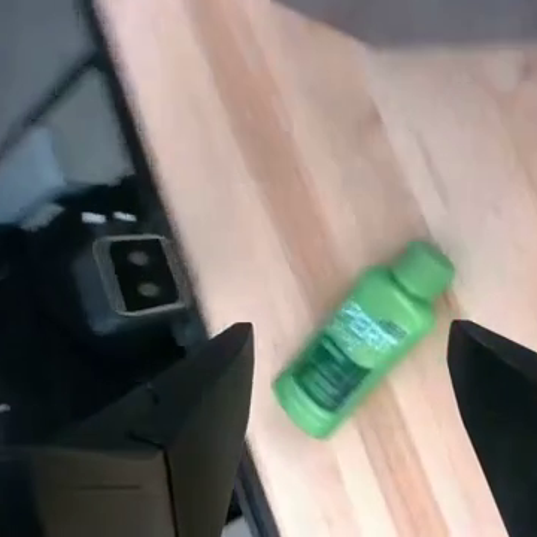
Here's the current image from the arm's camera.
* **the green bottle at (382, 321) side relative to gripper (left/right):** right
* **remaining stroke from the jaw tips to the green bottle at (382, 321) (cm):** 7.7
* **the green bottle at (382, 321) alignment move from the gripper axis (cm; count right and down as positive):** [1.6, 3.3]
